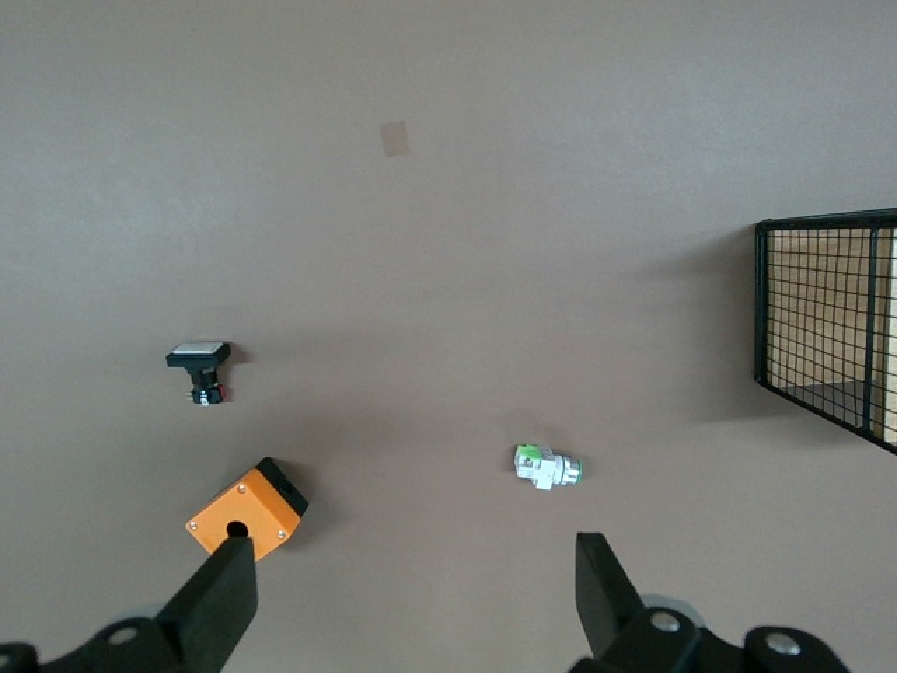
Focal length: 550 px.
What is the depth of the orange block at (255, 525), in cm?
51.3
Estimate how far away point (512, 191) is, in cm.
50.2
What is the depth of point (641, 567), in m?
0.575
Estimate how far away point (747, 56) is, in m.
0.472
